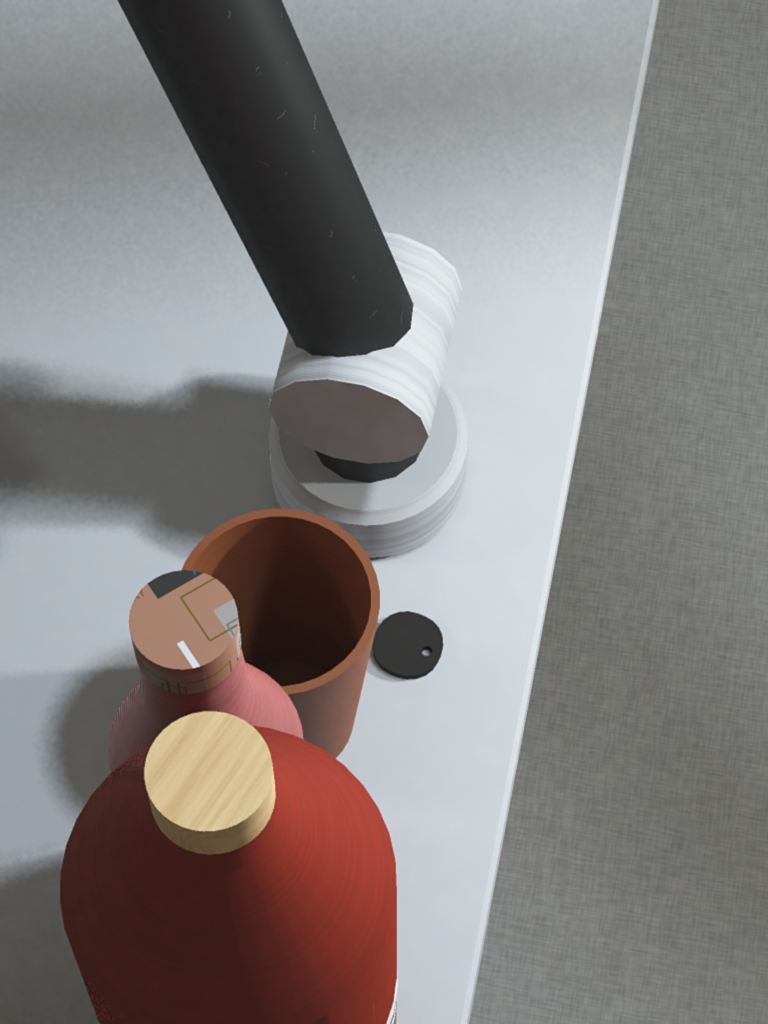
The cup at [300, 610] vs the spot at [748, 411]: is the first one nearer the camera? True or false? Answer: True.
The spot at [136, 675] vs the bottle at [232, 884]: is the first one nearer the camera? True or false? Answer: False.
The key at [407, 645] vs the spot at [352, 1015]: is the first one nearer the camera? True or false? Answer: False.
The spot at [313, 160] vs the spot at [305, 971]: is the first one nearer the camera? True or false? Answer: False.
The spot at [762, 1009] vs the spot at [221, 860]: is the first one nearer the camera? True or false? Answer: False.
Estimate, in the real 3D scene, the distance from the key at [407, 645] to the cup at [300, 610]. Answer in a sentence. Answer: The key at [407, 645] and the cup at [300, 610] are 5.3 centimeters apart.
Distance of the bottle at [232, 884] relative to the spot at [762, 1009]? Answer in a sentence. Answer: Measured point to point, the spot at [762, 1009] and the bottle at [232, 884] are 112.0 centimeters apart.
What is the distance between the spot at [352, 1015] and the spot at [221, 860], measured point to point? Answer in a sentence. Answer: The segment joining the spot at [352, 1015] and the spot at [221, 860] has a length of 8.6 centimeters.
